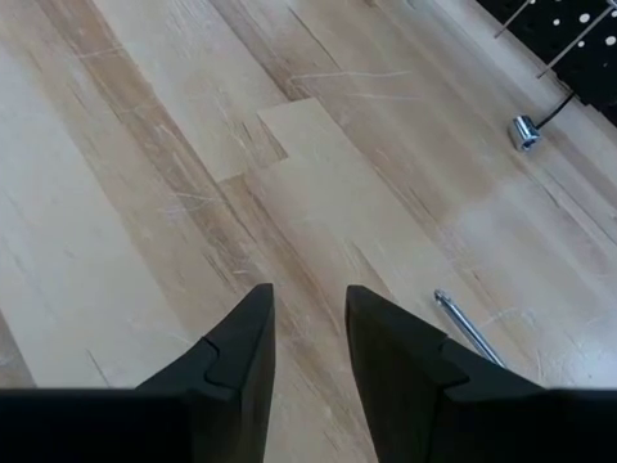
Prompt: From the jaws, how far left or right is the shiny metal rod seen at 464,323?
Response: Right 7.7 centimetres

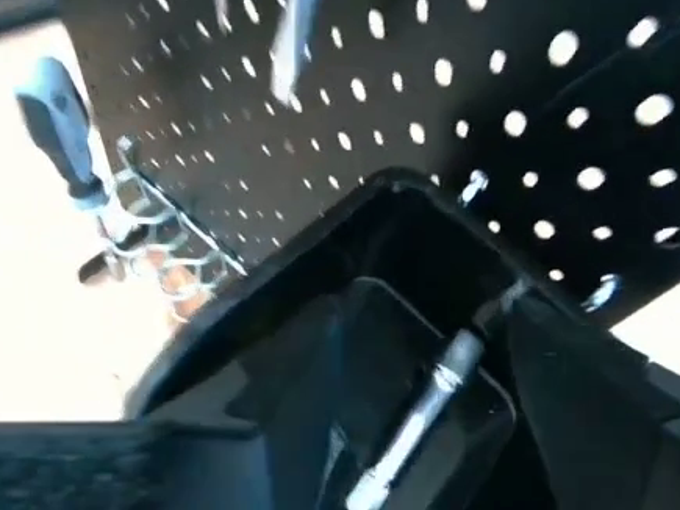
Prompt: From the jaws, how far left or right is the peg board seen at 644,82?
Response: Right 4.8 centimetres

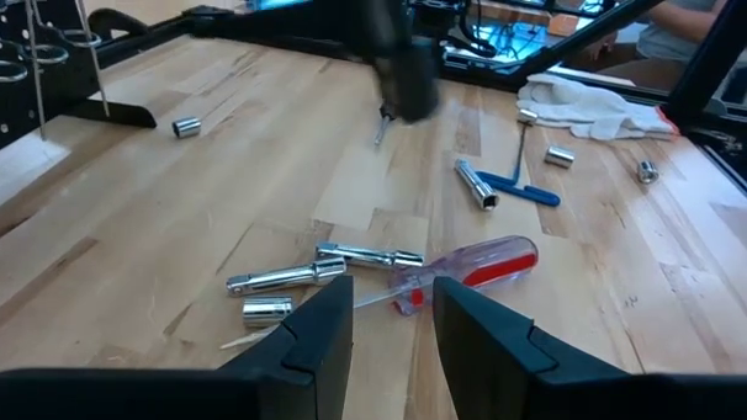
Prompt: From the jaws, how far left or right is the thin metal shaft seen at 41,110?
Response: Left 25.9 centimetres

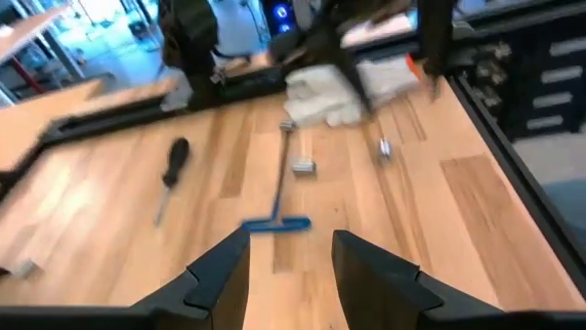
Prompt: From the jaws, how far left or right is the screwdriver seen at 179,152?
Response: Left 13.0 centimetres

